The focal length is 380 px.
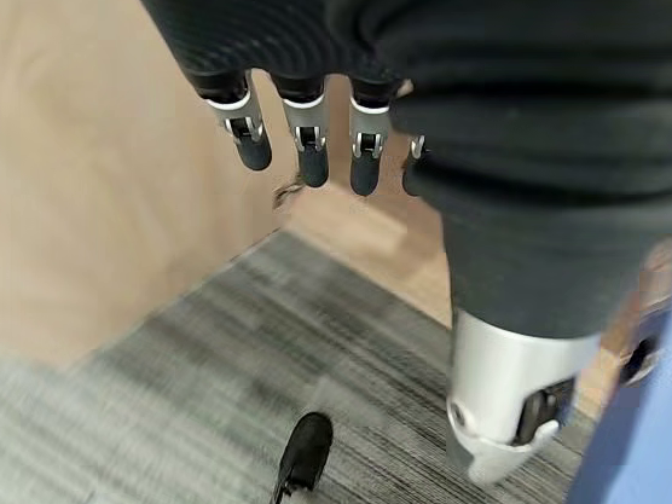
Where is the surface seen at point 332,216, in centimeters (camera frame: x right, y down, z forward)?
(-0.6, -6.5, 70.5)

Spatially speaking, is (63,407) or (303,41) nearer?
(303,41)

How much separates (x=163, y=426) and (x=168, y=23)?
620 mm

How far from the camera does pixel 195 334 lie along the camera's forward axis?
62.8cm

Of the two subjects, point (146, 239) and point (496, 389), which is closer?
point (496, 389)

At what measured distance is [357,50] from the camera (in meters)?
0.078

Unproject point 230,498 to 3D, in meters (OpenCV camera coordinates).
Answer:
(-0.157, 0.366, 0.544)

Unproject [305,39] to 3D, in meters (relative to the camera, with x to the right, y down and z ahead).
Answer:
(-0.006, -0.043, 0.080)

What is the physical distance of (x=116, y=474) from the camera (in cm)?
52.9

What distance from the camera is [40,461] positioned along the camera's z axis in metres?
0.518

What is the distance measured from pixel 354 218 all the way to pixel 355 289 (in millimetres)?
135

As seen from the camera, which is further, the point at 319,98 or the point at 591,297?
the point at 319,98

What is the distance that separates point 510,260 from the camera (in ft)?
0.216

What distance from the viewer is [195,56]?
3.45 inches

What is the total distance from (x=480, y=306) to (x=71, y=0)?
0.263m

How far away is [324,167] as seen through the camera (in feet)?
0.629

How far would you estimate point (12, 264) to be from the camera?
319 mm

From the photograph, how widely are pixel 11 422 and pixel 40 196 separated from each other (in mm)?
443

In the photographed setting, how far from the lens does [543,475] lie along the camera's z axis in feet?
2.094

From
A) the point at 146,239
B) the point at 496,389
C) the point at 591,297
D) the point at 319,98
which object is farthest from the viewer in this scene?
the point at 146,239

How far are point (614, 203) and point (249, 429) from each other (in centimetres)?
63.0

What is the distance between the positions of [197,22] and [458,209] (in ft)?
0.202

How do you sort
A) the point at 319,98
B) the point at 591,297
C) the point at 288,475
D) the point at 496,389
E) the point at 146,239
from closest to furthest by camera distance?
the point at 591,297
the point at 496,389
the point at 319,98
the point at 146,239
the point at 288,475
